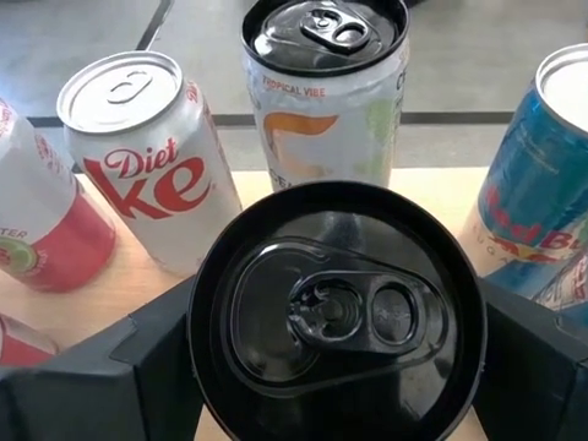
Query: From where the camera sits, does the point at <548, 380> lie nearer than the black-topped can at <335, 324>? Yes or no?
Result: yes
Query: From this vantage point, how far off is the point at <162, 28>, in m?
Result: 2.322 m
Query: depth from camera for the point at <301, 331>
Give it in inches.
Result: 3.4 in
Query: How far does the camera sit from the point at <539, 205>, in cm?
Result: 15.0 cm
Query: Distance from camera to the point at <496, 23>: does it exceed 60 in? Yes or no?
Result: yes
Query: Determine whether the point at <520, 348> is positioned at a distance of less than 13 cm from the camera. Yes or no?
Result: yes
